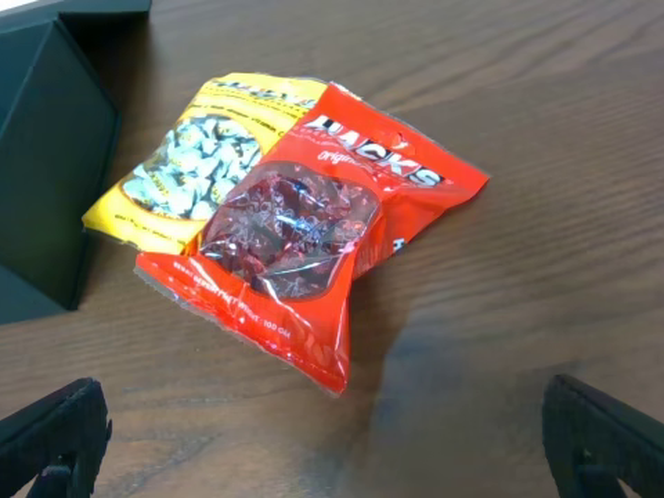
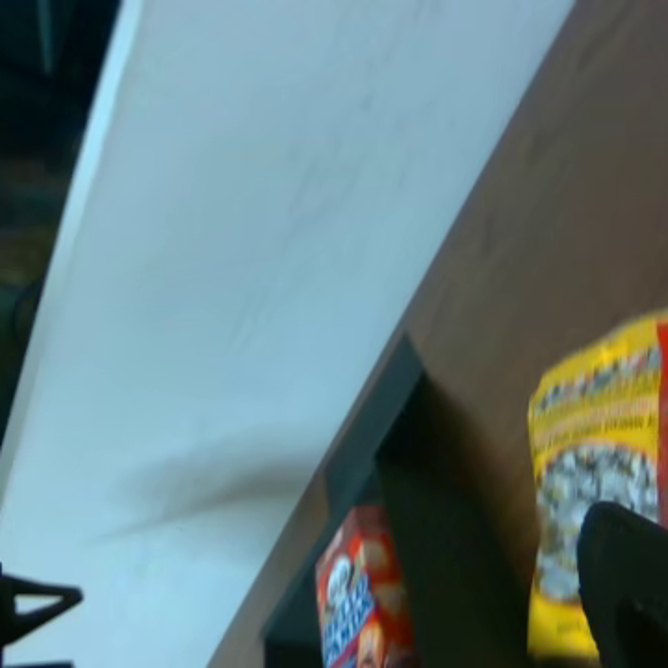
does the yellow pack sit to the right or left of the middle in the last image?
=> right
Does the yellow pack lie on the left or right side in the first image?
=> left
